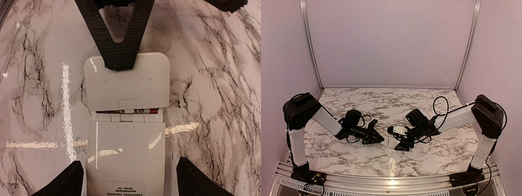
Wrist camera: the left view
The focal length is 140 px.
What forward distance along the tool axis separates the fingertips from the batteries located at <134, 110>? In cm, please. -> Approx. 2.1cm
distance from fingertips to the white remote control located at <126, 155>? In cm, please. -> Approx. 1.3cm
